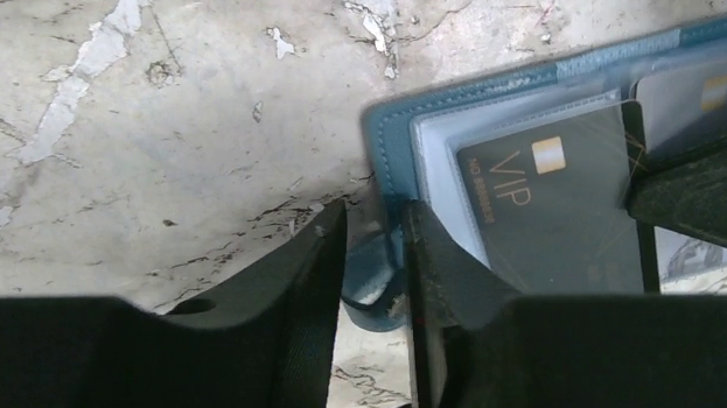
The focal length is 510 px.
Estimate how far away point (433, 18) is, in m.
0.135
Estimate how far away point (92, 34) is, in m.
0.115
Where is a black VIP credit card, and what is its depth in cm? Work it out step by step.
Pixel: (547, 175)
Opposite edges: (473, 215), (624, 198)
Apparent span = √((624 - 473)² + (215 - 198)²) = 152 px
Real span ≈ 5.0 cm
Distance = focal length × real span / apparent span = 510 × 5.0 / 152 = 16.8 cm
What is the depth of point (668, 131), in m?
0.160
